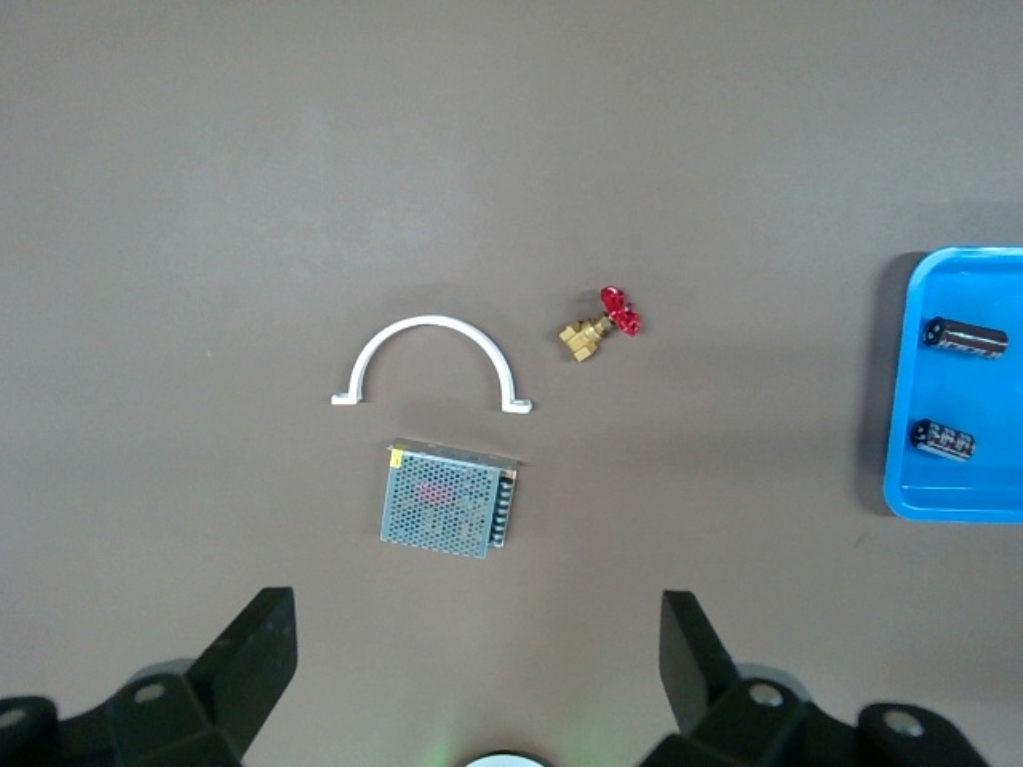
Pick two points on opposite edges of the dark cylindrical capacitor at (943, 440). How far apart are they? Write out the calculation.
True span ≈ 6.0 cm
Edge pixels: (912, 430), (973, 451)
Span in the image = √((973 − 912)² + (451 − 430)²) = 65 px
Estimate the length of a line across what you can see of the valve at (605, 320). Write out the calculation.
True span ≈ 7.1 cm
Edge pixels: (569, 348), (630, 303)
Span in the image = √((630 − 569)² + (348 − 303)²) = 76 px
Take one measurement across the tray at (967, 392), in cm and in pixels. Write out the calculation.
True span ≈ 26.4 cm
Edge pixels: (953, 248), (953, 521)
Span in the image = 521 − 248 = 273 px
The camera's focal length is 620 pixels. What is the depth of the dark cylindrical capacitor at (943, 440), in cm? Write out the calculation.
Depth = focal length × true span / span in the image = 620 × 6.0 / 65 = 57.2 cm
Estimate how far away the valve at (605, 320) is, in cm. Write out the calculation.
Depth = focal length × true span / span in the image = 620 × 7.1 / 76 = 57.9 cm
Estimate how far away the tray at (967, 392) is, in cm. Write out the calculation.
Depth = focal length × true span / span in the image = 620 × 26.4 / 273 = 60.0 cm
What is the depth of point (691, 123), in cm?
57.5
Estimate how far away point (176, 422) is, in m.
0.657
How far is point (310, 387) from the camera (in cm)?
64.3
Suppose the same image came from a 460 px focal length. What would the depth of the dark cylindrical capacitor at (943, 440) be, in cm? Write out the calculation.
Depth = focal length × true span / span in the image = 460 × 6.0 / 65 = 42.5 cm
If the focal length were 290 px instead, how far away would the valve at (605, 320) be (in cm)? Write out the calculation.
Depth = focal length × true span / span in the image = 290 × 7.1 / 76 = 27.1 cm
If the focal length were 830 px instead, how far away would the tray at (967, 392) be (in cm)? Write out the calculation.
Depth = focal length × true span / span in the image = 830 × 26.4 / 273 = 80.3 cm
